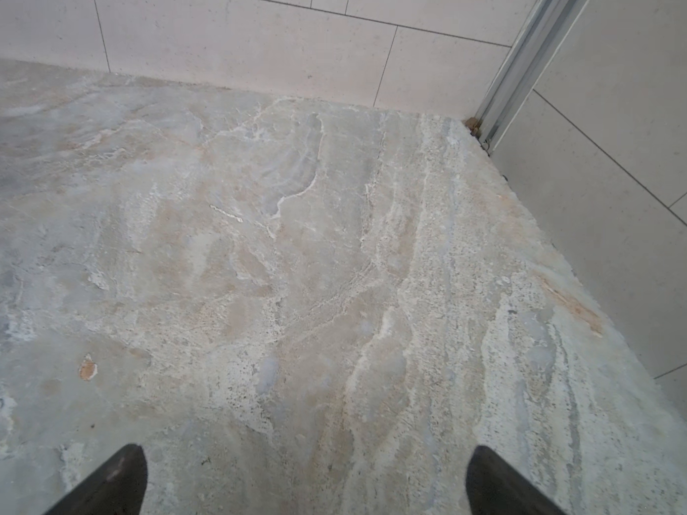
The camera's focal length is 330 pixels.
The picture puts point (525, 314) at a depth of 23.9 cm.
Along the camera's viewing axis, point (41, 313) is 15.1 cm out.
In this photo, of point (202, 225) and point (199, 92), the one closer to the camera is point (202, 225).
